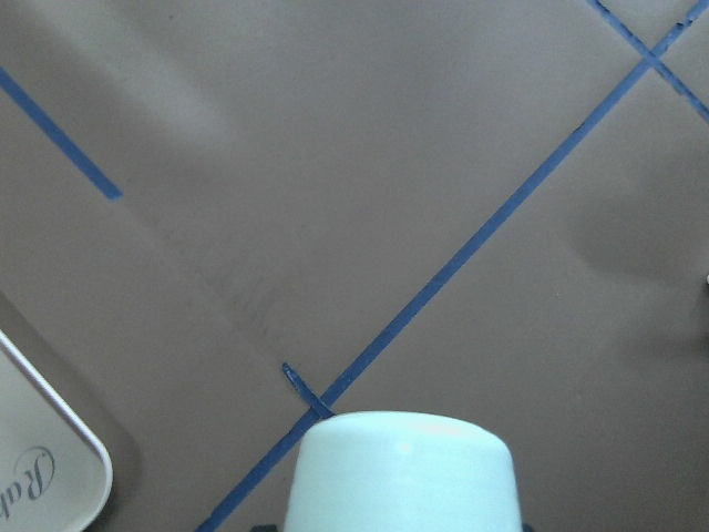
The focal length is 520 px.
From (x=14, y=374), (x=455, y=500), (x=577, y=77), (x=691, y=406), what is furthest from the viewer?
(x=577, y=77)

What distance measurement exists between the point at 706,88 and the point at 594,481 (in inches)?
12.93

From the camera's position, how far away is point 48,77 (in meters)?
0.385

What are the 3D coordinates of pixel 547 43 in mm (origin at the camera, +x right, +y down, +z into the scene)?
(156, -183, 417)

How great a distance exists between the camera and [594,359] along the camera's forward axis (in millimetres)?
380

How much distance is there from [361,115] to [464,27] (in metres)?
0.115

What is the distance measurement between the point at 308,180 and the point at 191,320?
133 mm

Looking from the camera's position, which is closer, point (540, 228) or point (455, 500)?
point (455, 500)

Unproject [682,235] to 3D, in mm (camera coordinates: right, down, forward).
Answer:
(255, -26, 401)

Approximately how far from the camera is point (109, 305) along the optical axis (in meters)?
0.363

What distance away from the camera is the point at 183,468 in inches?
13.73

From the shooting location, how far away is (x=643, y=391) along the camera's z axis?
14.94 inches

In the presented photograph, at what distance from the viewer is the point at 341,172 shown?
1.282ft

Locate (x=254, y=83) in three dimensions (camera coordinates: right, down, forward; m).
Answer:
(-0.077, -0.142, 0.395)

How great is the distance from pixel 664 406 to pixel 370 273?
238 mm

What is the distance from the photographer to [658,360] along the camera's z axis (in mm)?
384

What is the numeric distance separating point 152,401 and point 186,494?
6.7cm

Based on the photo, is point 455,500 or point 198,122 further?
point 198,122

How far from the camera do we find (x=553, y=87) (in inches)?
16.19

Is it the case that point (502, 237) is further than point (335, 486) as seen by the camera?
Yes

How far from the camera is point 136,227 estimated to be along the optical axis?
1.222 feet

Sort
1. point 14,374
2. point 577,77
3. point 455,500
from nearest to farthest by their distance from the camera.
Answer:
point 455,500, point 14,374, point 577,77

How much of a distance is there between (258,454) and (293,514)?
245 millimetres
